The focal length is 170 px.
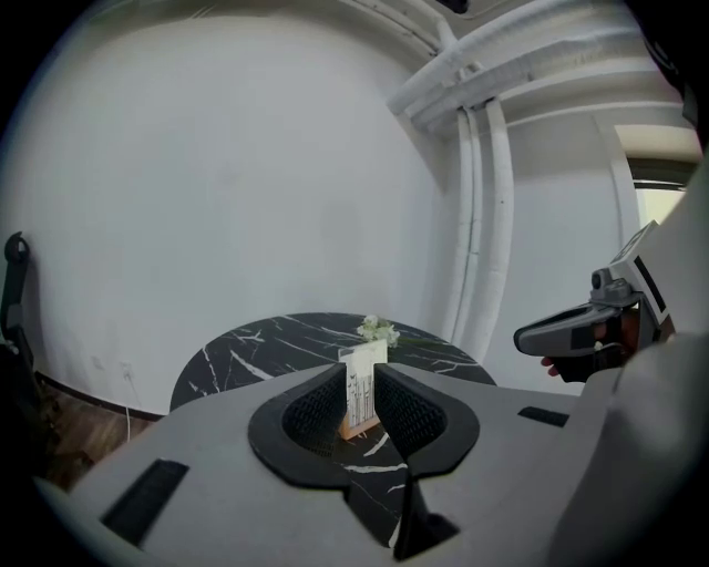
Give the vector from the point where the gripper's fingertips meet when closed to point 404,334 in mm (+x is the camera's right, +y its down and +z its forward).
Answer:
(173, 144, 500)

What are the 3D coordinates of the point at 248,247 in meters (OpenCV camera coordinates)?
(-0.436, -0.144, 0.598)

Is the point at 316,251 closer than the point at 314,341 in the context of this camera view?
No

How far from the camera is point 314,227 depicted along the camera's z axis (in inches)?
27.84

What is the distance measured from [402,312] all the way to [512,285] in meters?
0.61

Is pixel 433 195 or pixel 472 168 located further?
pixel 433 195

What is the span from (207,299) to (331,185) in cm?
73.0

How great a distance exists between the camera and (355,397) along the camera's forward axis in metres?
0.22

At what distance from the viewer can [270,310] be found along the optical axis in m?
0.67

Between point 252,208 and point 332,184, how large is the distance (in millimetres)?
373

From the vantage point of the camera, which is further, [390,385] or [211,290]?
[211,290]

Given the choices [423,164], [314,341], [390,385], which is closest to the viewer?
[390,385]

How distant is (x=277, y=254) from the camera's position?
0.65 meters

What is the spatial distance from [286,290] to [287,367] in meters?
0.40

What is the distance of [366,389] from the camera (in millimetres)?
229

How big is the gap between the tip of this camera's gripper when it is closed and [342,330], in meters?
0.51

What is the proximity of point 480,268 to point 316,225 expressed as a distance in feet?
2.51

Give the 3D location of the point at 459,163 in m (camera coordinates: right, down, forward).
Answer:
(0.710, -0.839, 0.915)

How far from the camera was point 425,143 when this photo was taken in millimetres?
905

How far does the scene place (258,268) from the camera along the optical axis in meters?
0.63

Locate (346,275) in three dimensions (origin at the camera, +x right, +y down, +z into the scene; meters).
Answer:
(-0.054, -0.039, 0.808)

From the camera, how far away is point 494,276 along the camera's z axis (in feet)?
1.95

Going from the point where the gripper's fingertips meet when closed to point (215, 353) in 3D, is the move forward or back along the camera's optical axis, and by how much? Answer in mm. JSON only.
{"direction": "forward", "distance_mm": 219}

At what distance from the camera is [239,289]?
1.974ft

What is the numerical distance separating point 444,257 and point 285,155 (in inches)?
40.26

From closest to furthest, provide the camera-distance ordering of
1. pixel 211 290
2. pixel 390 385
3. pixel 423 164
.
pixel 390 385 → pixel 211 290 → pixel 423 164

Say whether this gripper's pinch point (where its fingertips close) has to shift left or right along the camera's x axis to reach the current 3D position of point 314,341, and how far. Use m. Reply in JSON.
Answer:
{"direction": "left", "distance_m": 0.141}
